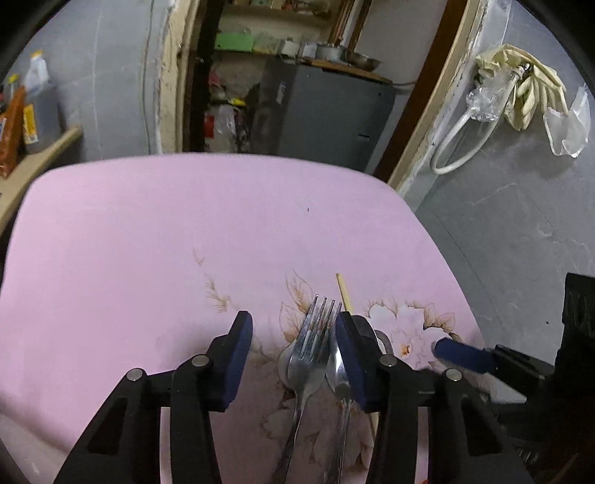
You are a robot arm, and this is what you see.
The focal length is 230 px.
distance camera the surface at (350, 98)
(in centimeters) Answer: 74.6 centimetres.
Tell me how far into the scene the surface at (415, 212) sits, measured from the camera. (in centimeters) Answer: 78.7 centimetres.
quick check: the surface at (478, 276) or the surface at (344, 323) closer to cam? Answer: The surface at (344, 323).
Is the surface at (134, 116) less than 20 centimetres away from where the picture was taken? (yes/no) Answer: No.
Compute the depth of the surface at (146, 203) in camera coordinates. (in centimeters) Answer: 16.8 centimetres.
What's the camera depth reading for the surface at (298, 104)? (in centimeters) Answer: 72.4 centimetres.
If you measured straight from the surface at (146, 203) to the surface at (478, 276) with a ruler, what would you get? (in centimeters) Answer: 79.3 centimetres.
